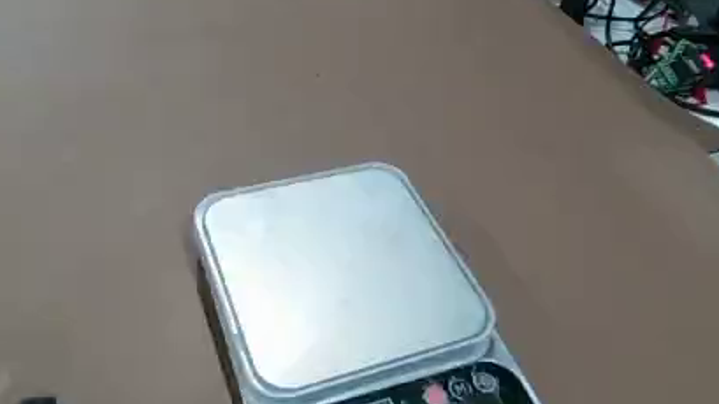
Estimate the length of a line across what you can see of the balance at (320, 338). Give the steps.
Physical size ~ 14.8 cm
Endpoints: (234, 369), (478, 282)
Size in the image = sqrt((478 - 234)**2 + (369 - 282)**2) = 259 px
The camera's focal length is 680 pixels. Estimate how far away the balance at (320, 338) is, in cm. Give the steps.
Depth = focal length * physical size / size in the image = 680 * 14.8 / 259 = 38.9 cm
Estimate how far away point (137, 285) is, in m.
0.420
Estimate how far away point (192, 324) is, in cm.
40.1
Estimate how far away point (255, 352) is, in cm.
34.8
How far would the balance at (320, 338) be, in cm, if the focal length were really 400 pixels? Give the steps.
Depth = focal length * physical size / size in the image = 400 * 14.8 / 259 = 22.9 cm
